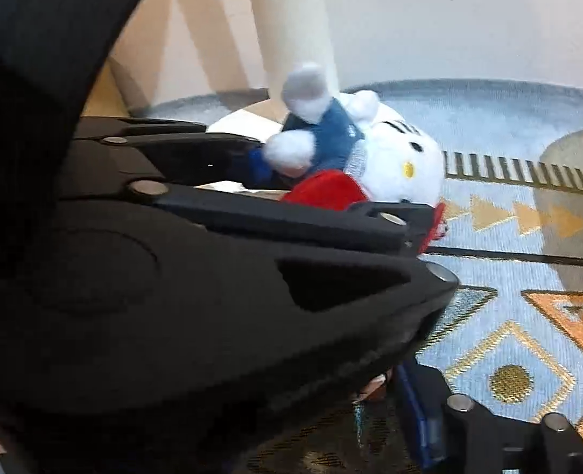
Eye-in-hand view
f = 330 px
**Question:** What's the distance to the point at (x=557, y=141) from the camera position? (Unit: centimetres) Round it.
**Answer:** That's 23 centimetres.

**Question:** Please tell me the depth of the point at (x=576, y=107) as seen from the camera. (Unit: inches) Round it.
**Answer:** 9 inches from the camera.

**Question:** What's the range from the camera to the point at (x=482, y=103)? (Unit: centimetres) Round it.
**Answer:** Approximately 26 centimetres.

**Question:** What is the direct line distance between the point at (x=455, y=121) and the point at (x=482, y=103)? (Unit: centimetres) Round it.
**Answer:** The distance is about 4 centimetres.

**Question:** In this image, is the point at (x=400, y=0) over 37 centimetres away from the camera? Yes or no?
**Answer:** no

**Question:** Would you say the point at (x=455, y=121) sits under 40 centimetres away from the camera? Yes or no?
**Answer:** yes

